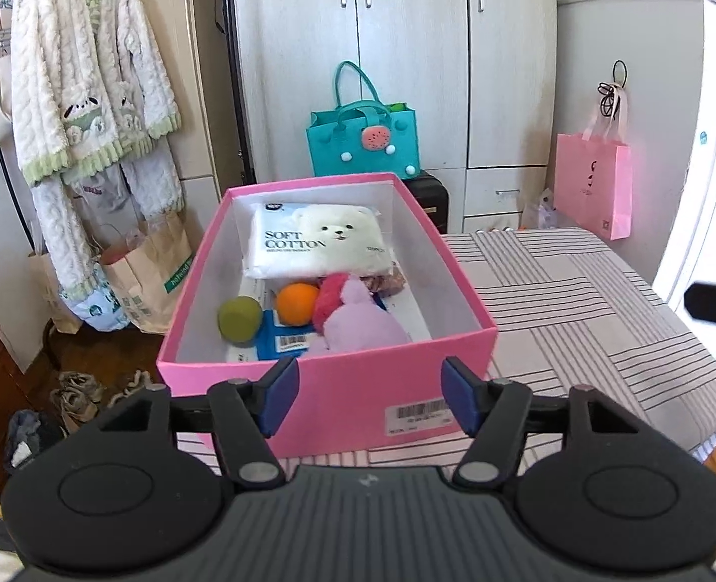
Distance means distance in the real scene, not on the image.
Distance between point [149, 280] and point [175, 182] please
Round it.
Roughly 37 centimeters.
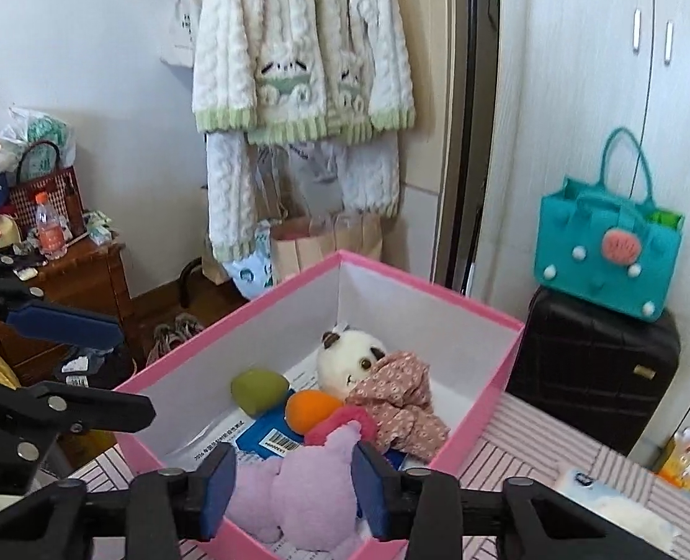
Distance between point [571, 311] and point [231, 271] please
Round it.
Roughly 100 centimeters.
